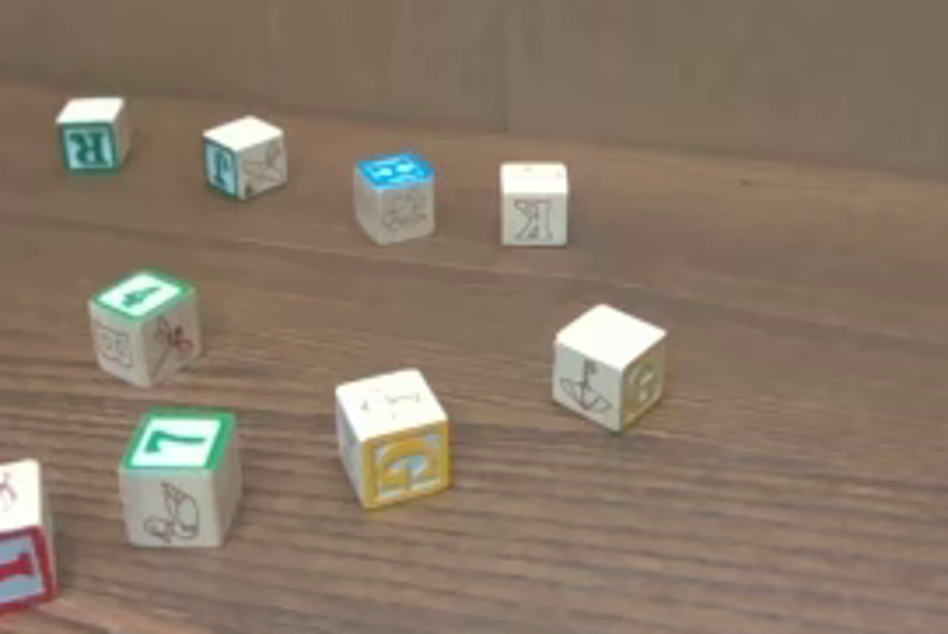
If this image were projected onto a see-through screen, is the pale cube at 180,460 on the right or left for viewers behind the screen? Right.
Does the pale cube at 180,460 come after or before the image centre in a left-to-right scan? Before.
